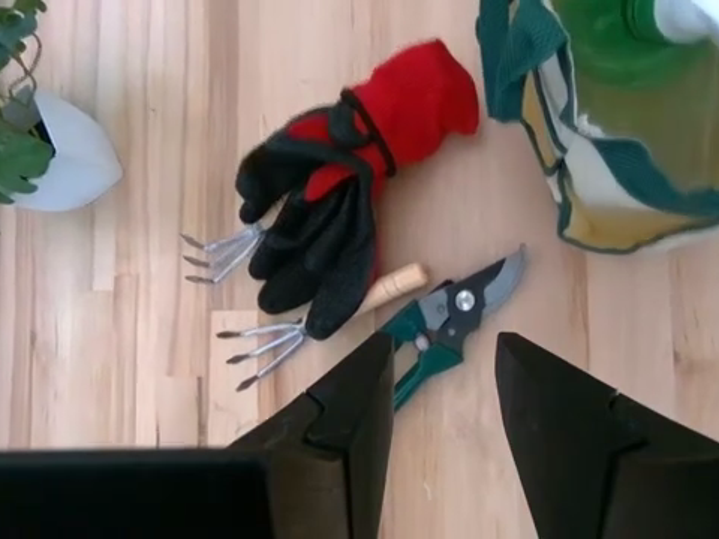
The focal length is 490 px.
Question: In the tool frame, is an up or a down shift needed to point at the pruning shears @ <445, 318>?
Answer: down

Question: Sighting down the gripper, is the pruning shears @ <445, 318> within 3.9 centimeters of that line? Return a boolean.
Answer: false

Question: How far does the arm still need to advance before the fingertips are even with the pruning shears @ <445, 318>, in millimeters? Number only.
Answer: 189

